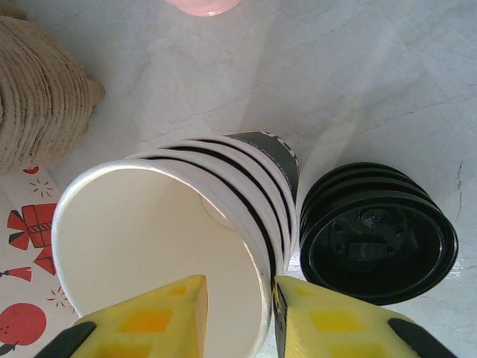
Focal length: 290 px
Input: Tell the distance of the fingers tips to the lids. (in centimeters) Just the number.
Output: 13.3
